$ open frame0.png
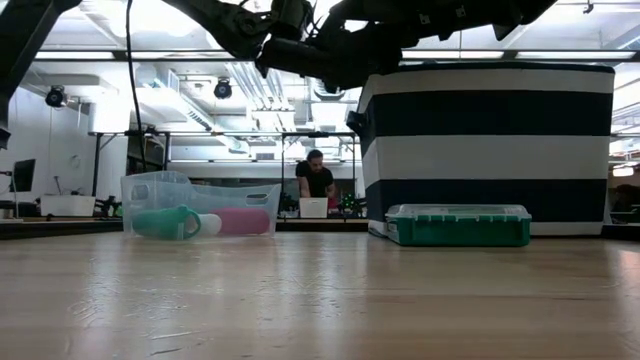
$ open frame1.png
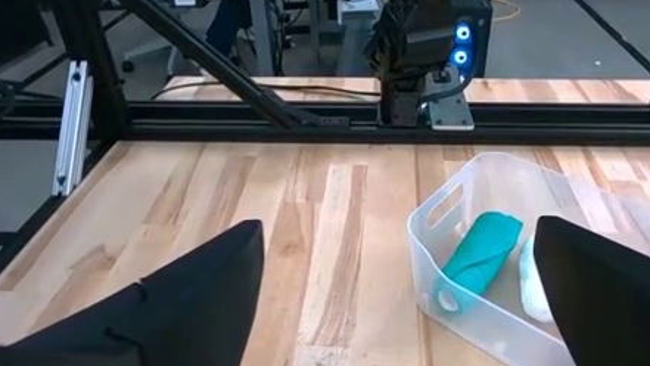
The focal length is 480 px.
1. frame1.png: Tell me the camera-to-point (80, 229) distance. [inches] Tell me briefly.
The depth of point (80, 229) is 19.3 inches.
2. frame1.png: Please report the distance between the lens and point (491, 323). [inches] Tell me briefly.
The camera is separated from point (491, 323) by 13.2 inches.
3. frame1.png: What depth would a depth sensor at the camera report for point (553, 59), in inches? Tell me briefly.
From the lens, point (553, 59) is about 106.8 inches away.
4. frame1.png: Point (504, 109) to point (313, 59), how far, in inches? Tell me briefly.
Taking depth into account, point (504, 109) and point (313, 59) are 82.2 inches apart.
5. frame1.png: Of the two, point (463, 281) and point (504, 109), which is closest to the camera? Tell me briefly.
For point (463, 281) versus point (504, 109), closer to the camera is point (463, 281).
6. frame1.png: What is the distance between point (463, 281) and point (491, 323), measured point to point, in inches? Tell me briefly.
From point (463, 281) to point (491, 323) it is 1.4 inches.
